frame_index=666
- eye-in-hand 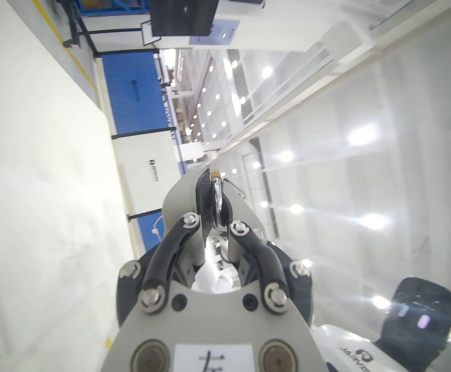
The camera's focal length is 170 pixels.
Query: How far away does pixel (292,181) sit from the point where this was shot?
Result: 7.48 m
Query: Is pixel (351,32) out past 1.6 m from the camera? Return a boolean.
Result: true
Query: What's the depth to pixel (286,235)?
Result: 8.47 m
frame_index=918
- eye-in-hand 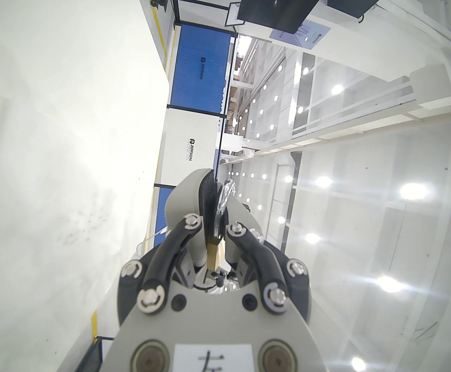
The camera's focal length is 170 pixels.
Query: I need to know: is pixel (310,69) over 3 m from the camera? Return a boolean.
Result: true
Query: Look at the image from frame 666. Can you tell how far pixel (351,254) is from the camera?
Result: 5.91 m
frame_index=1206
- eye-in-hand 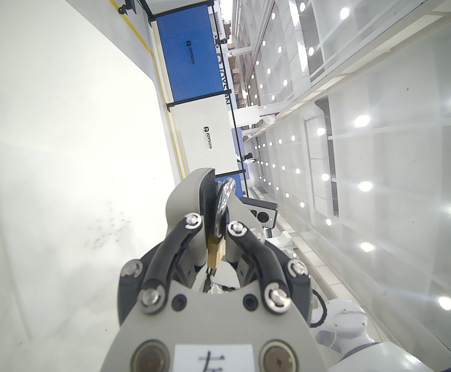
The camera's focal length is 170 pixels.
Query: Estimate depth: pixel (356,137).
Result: 6.17 m
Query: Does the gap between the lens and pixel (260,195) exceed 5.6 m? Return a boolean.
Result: true
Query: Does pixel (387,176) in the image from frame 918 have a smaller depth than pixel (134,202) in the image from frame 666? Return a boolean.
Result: false
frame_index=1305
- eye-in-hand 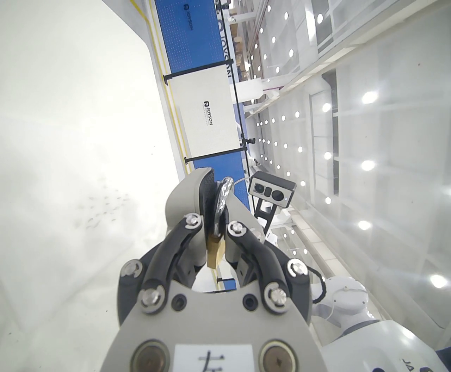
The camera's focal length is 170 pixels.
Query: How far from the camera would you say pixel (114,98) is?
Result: 0.32 m
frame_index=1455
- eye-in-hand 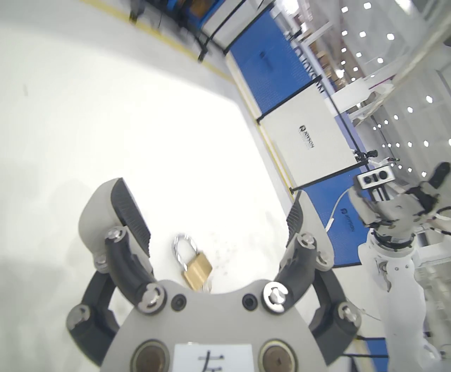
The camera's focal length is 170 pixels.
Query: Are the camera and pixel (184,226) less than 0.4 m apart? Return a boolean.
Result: true
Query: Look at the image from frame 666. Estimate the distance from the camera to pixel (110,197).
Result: 0.53 m
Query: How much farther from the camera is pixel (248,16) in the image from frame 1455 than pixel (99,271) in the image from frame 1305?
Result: 2.33 m
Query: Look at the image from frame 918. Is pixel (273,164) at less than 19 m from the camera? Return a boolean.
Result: true
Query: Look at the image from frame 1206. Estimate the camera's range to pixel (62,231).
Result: 0.20 m
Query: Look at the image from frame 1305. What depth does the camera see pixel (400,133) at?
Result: 4.74 m
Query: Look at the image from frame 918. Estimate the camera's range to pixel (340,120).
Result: 5.73 m
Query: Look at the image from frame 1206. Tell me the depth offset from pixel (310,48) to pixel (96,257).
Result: -6.23 m
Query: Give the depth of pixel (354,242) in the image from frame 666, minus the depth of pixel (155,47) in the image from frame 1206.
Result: 3.04 m
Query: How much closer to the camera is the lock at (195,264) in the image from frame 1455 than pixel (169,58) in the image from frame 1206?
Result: 2.52 m
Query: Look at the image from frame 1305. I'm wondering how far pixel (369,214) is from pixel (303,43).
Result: 7.37 m
